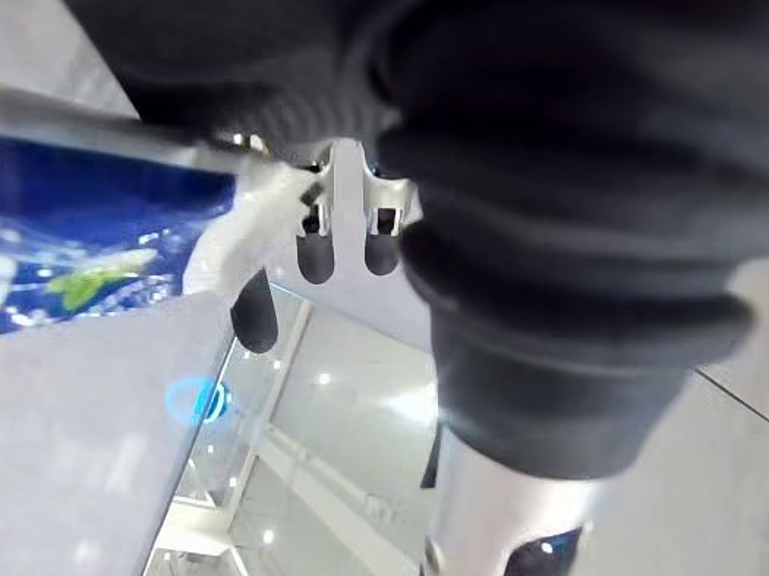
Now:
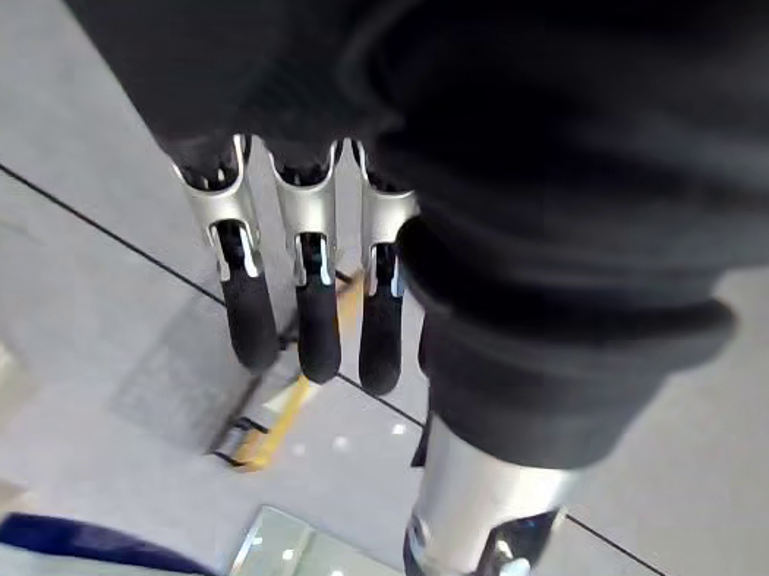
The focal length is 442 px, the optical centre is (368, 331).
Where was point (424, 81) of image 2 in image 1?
on the gripper
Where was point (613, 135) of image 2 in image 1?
on the gripper
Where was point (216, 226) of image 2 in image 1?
moved
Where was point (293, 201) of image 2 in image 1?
moved
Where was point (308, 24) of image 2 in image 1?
on the gripper
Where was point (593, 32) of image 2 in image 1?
on the gripper
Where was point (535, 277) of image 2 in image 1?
on the gripper
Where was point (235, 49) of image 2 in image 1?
on the gripper
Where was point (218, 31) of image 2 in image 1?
on the gripper
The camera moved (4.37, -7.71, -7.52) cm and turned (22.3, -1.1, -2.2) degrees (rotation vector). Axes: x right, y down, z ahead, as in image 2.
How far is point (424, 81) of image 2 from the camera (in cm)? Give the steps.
Same point in image 1: it moves with the camera, so can't triangulate
Depth by eye ≈ 6.6 cm
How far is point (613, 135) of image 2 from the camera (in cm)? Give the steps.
Same point in image 1: it moves with the camera, so can't triangulate
Depth by eye ≈ 6.3 cm
